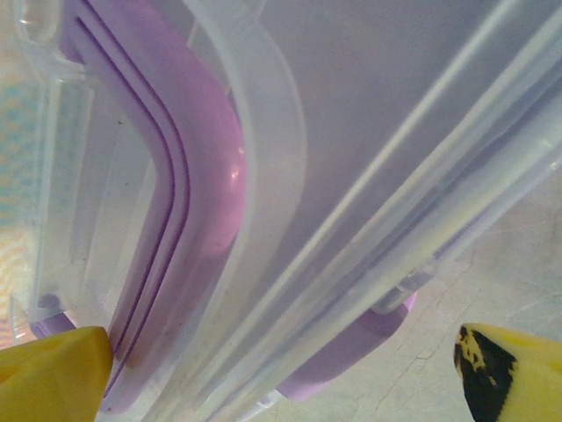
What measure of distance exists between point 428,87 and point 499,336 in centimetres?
10.6

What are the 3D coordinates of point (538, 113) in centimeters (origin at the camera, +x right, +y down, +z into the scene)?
(9.8, -3.7, 12.8)

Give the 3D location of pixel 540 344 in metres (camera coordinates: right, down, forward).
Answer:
(0.058, 0.029, 0.075)

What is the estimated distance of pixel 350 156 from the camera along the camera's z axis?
0.168 metres

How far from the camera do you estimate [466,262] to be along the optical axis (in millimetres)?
152

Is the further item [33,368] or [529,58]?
[529,58]

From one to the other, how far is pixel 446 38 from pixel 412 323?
0.132 m

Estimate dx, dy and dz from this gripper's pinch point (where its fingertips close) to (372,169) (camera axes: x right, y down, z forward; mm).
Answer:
(44, -56, 73)

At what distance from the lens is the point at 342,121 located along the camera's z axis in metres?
0.164

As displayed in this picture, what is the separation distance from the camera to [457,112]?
14.2 cm

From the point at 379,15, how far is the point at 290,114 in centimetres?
5.7

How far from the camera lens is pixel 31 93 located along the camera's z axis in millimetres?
173

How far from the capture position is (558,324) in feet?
0.452

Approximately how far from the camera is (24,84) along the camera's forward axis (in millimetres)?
169

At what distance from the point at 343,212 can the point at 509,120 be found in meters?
0.080

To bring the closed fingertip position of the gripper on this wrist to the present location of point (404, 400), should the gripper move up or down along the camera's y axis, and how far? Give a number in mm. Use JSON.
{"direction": "down", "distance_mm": 69}

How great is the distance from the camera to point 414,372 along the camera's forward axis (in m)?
0.181

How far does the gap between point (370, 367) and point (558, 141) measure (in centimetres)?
14.5

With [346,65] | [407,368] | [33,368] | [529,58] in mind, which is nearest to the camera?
[33,368]

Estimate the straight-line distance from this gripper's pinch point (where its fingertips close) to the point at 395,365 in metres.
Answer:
0.123

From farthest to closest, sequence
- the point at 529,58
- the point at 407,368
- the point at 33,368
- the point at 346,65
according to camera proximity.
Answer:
1. the point at 407,368
2. the point at 346,65
3. the point at 529,58
4. the point at 33,368

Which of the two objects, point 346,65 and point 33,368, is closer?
point 33,368

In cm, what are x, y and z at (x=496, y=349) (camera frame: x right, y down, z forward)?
(4.9, 3.0, 7.6)

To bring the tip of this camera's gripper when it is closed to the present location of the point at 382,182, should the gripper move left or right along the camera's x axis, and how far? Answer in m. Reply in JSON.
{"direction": "right", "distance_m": 0.049}

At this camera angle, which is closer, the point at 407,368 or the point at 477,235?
the point at 477,235

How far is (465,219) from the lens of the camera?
0.148 metres
